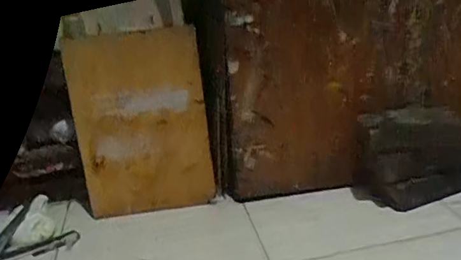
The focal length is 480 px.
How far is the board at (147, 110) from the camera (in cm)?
104.6
